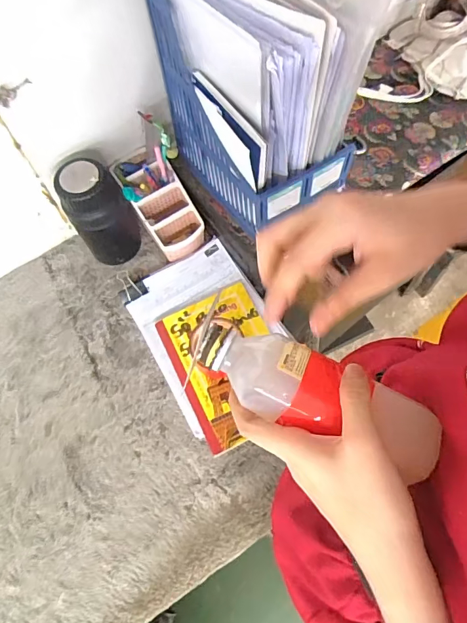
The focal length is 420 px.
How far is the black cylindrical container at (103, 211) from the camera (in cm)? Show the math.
Edges: (67, 160), (129, 261)
True span ≈ 20.8 cm
Span in pixels = sqrt((129 - 67)^2 + (261 - 160)^2) = 119 px
Distance = focal length * true span / span in pixels = 420 * 20.8 / 119 = 73.4 cm
